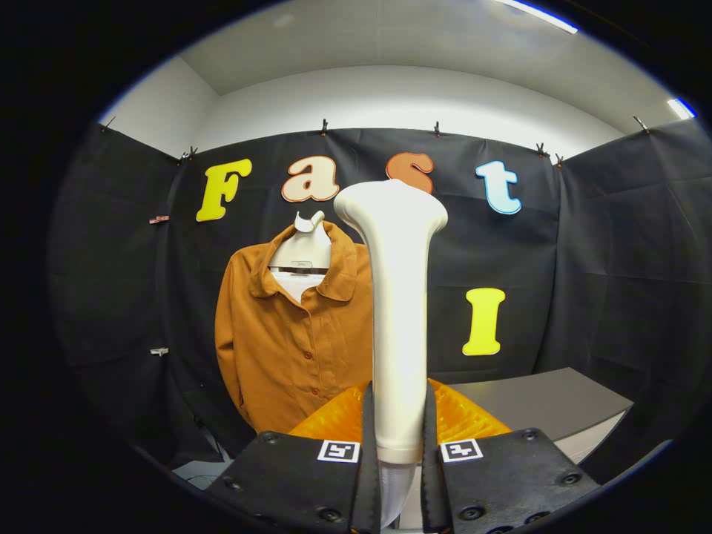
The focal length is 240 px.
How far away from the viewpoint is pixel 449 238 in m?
0.840

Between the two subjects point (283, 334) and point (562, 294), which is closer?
point (283, 334)

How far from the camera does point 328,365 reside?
44.5 centimetres

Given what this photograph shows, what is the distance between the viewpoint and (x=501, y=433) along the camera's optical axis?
60 mm

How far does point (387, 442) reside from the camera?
3.58 inches

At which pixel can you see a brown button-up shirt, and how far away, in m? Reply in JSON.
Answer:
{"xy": [289, 334], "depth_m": 0.467}

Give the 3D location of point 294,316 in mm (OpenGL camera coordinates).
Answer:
(-126, -110, -466)

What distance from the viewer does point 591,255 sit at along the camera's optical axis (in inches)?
24.21

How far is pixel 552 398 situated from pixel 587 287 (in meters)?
0.623

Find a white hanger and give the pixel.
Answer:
[303,249]

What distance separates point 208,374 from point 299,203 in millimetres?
968

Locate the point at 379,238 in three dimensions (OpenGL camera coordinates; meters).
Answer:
(0.012, 0.018, -0.130)

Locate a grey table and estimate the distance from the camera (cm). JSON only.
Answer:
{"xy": [552, 404], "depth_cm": 30.3}

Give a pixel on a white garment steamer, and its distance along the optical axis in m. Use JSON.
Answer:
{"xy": [398, 312], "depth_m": 0.117}

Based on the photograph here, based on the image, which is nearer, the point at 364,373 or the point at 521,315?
the point at 364,373

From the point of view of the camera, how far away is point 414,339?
113 millimetres

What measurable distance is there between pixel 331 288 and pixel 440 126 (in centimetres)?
98.4

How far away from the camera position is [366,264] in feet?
1.564

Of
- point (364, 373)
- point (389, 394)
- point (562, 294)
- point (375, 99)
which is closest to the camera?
point (389, 394)

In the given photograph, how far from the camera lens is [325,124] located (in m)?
0.927

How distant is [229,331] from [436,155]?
3.238 ft
